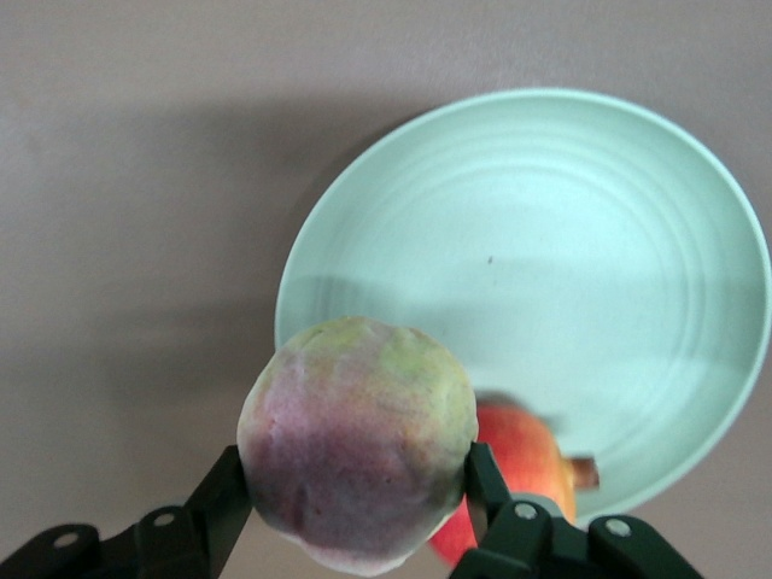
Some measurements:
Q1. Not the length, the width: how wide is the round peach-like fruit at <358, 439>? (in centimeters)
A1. Maybe 6.8 cm.

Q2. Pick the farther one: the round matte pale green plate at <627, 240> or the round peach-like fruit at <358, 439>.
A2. I'd go with the round matte pale green plate.

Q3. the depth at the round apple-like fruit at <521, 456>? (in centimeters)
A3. Roughly 20.4 cm from the viewpoint.

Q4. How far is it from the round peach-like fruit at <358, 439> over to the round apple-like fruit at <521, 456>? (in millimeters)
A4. Roughly 112 mm in a straight line.

